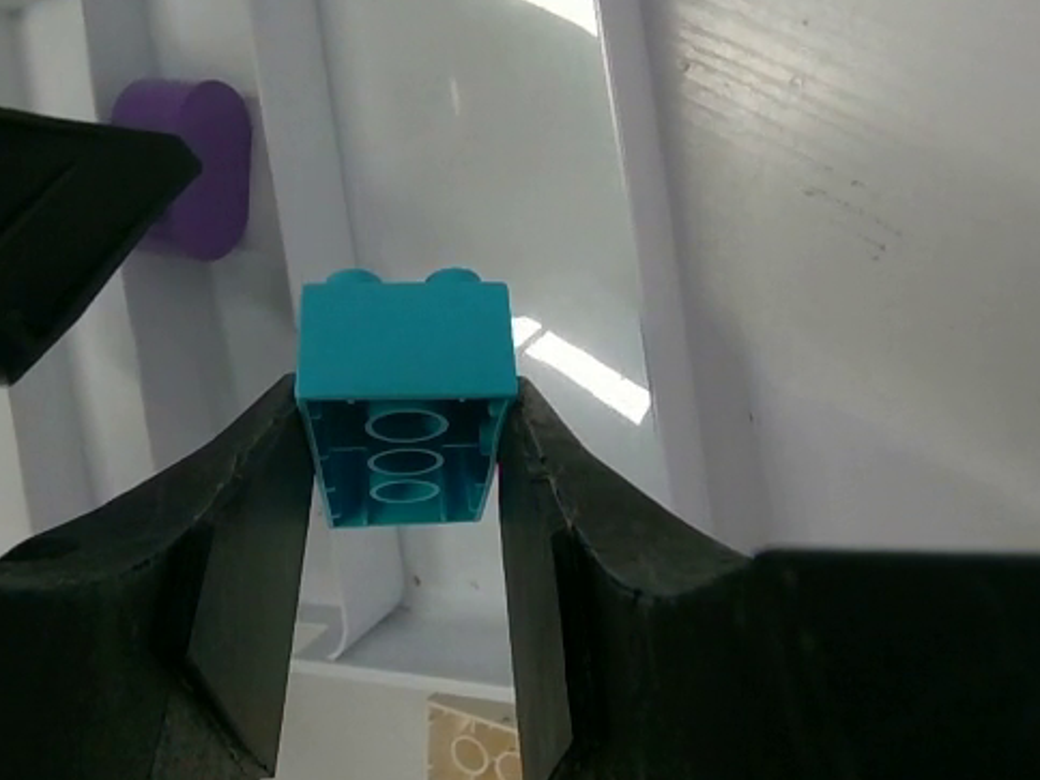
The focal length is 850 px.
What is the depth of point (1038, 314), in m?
0.20
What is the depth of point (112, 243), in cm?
21.4
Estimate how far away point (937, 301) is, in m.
0.21
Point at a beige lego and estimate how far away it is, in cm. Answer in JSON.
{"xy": [486, 757], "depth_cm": 29.0}
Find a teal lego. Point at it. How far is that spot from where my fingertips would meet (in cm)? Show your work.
Where the fingertips would meet: pixel (407, 395), depth ≈ 14.9 cm
Teal lego: pixel (405, 398), depth ≈ 13.1 cm
Forward = object depth − fingertip depth = 13.1 − 14.9 = -1.8 cm
Right of the fingertips ≈ 0.0 cm
Down from the fingertips ≈ -0.2 cm
Total distance = √(forward² + right² + down²) = √((-1.8)² + 0.0² + (-0.2)²) = 1.8 cm
